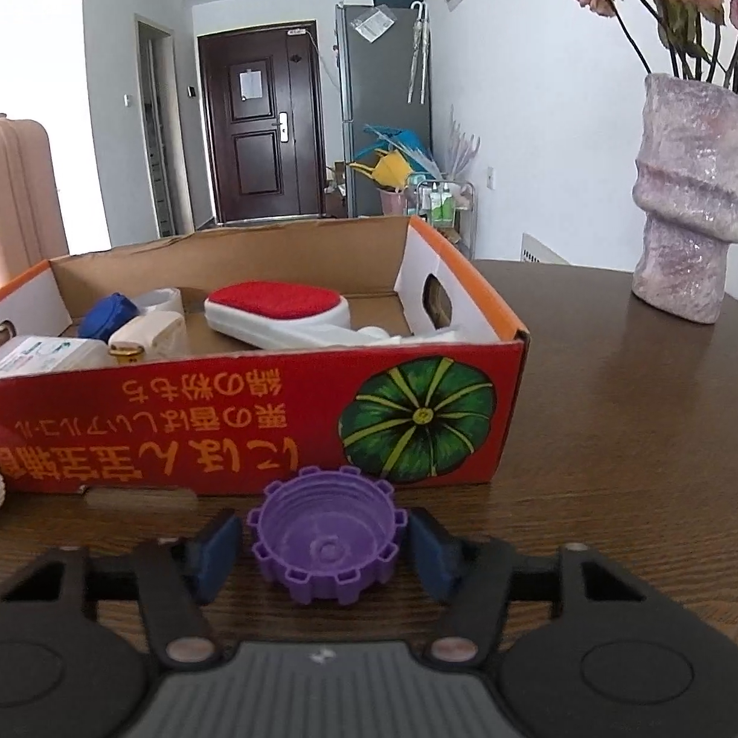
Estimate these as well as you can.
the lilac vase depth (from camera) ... 0.311 m
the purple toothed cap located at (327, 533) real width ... 0.046 m
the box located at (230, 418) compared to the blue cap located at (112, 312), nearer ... the box
